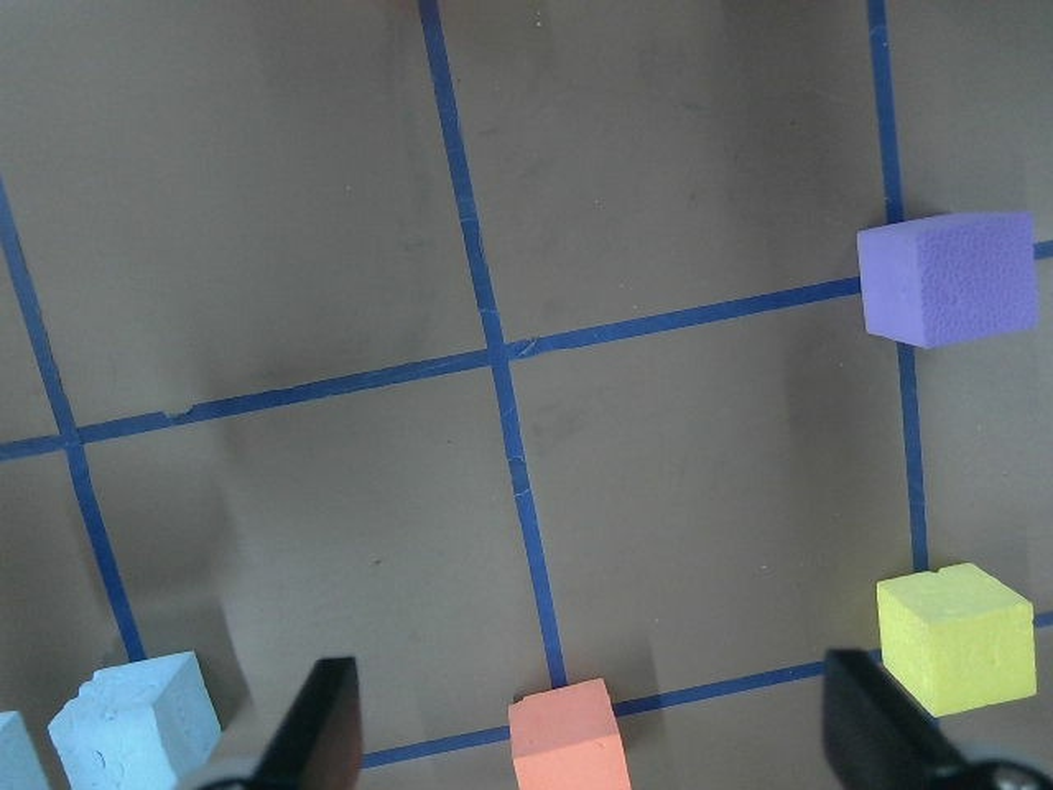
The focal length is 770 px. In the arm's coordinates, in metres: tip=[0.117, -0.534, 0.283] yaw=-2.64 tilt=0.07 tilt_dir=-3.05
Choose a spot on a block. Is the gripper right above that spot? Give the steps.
Block: at (956, 626)
Where the gripper would land: (522, 428)
Offset right in the image ≈ 0.235 m
Offset up in the image ≈ -0.112 m
Image right, in the arm's axes = (cos(yaw), sin(yaw)) = (cos(-2.64), sin(-2.64)) = (-0.877, -0.481)
Image up, in the arm's axes = (-sin(yaw), cos(yaw)) = (0.481, -0.877)
Move = offset right × image right + offset up × image up = 0.235 × (-0.877, -0.481) + (-0.112) × (0.481, -0.877) = (-0.260, -0.015) m
Goal = tip + move = (0.117, -0.534) + (-0.260, -0.015) = (-0.143, -0.549) m
Length of the move = √((-0.260)² + (-0.015)²) = 0.260 m
Lined up (within 0.02 m)? 0.260 ≥ 0.02, so no
